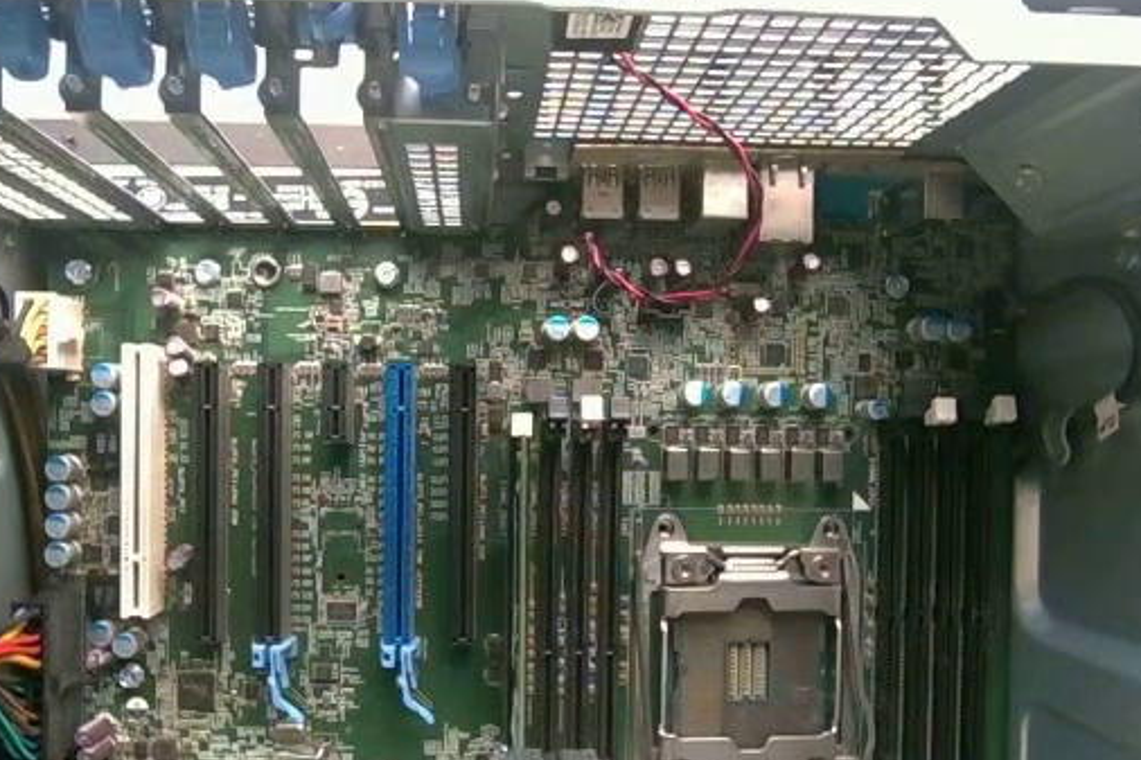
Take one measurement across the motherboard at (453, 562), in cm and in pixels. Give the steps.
Actual size ≈ 31.0 cm
Endpoints: (60, 573), (995, 549)
Size in the image = √((995 - 60)² + (573 - 549)²) = 935 px
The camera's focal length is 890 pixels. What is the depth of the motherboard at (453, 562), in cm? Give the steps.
Distance from the camera = focal length × actual size / size in the image = 890 × 31.0 / 935 = 29.5 cm
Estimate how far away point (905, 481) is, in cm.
29.8
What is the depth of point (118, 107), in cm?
18.4
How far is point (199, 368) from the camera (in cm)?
28.1
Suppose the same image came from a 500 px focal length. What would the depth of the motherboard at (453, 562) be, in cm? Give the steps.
Distance from the camera = focal length × actual size / size in the image = 500 × 31.0 / 935 = 16.6 cm
